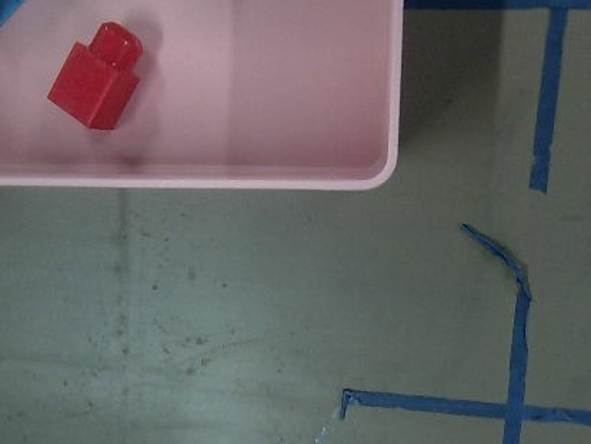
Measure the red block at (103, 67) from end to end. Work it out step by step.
Physical size ≈ 5.8 cm
Edge pixels: (77, 118), (124, 28)
Size in pixels = √((124 − 77)² + (118 − 28)²) = 102 px
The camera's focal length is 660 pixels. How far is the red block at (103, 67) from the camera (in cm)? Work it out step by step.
Depth = focal length × physical size ÷ size in pixels = 660 × 5.8 ÷ 102 = 37.5 cm
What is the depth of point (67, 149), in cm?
41.9
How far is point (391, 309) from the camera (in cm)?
40.7
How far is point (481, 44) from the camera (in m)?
0.372
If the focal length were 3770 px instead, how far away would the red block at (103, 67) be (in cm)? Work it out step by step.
Depth = focal length × physical size ÷ size in pixels = 3770 × 5.8 ÷ 102 = 214.4 cm
